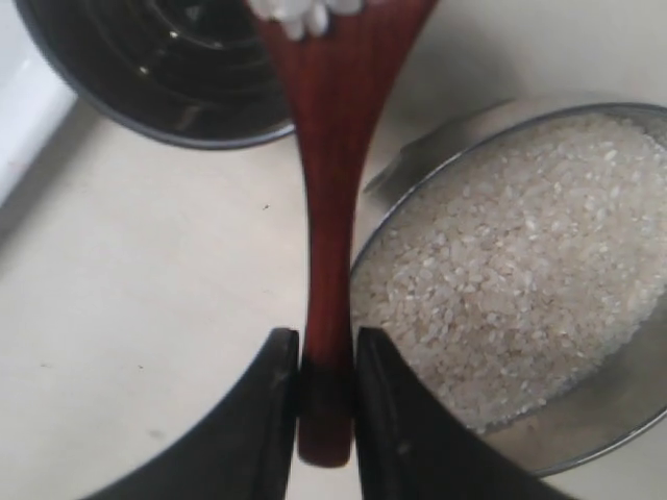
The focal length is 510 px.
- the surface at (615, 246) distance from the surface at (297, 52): 149 mm.
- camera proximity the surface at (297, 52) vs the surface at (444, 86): The surface at (297, 52).
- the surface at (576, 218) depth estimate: 175 mm.
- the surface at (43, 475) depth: 240 mm.
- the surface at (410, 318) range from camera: 174 mm.
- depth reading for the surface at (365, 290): 163 mm.
